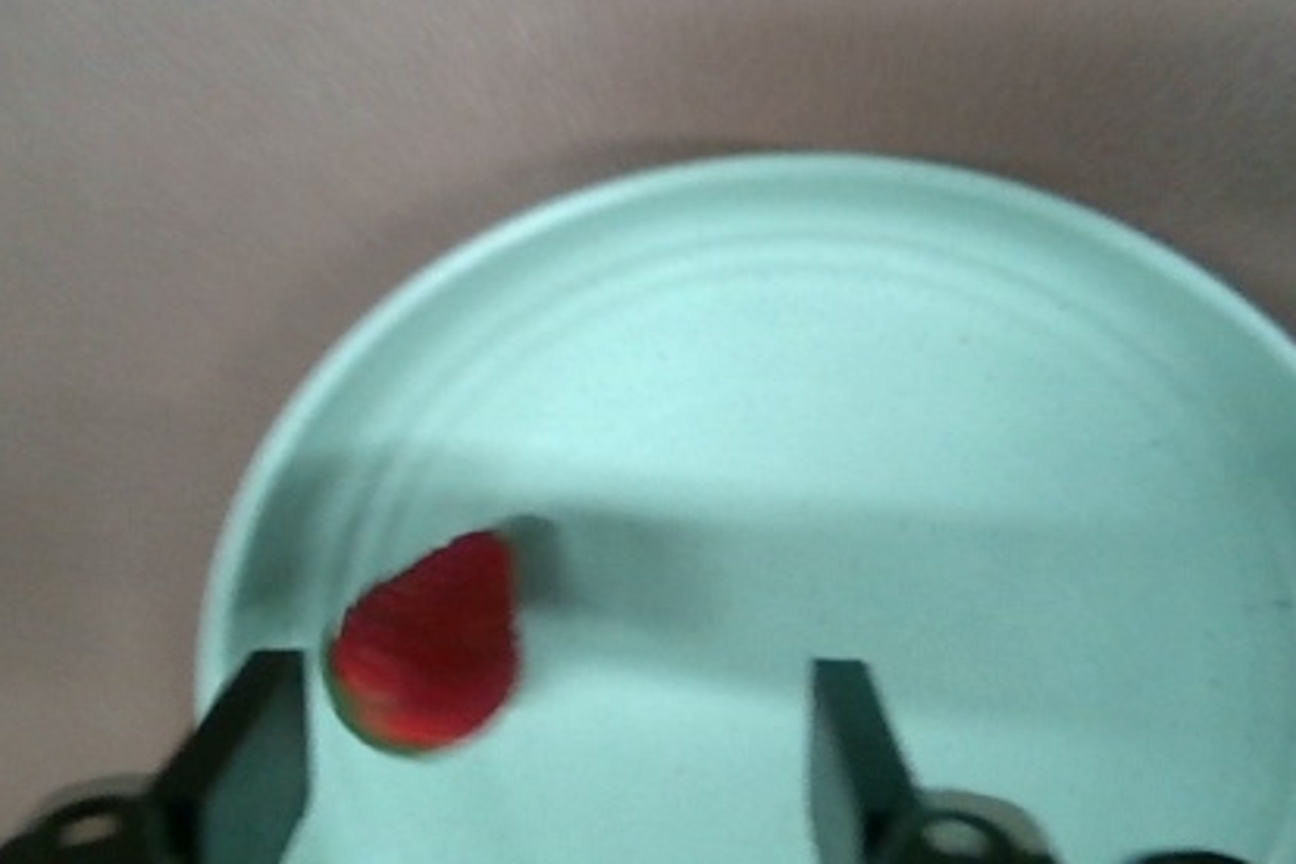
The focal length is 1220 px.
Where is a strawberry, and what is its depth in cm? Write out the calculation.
Location: (424, 649)
Edge pixels: (338, 711), (512, 605)
Size in the image = √((512 - 338)² + (711 - 605)²) = 204 px
Physical size ≈ 3.3 cm
Depth = focal length × physical size / size in the image = 1220 × 3.3 / 204 = 19.7 cm
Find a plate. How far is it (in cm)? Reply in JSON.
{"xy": [918, 421], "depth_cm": 20.0}
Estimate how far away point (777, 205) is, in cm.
18.4
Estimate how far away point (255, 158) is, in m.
0.210
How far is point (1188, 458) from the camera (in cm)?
19.1
